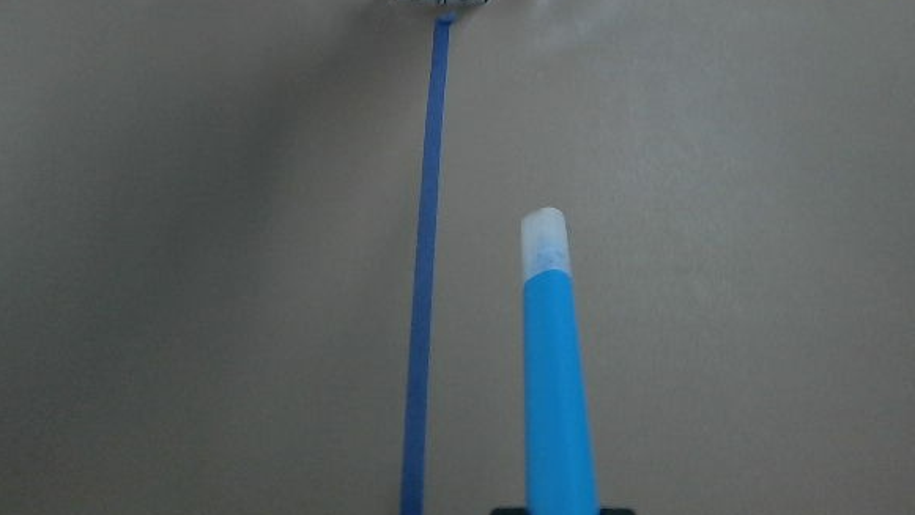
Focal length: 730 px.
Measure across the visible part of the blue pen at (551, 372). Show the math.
Actual size ≈ 1.2 cm
Edges: (525, 374), (582, 370)
Size in pixels = √((582 − 525)² + (374 − 370)²) = 57 px
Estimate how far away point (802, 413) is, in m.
0.327
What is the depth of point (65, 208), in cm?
37.4
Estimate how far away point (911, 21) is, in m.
0.490
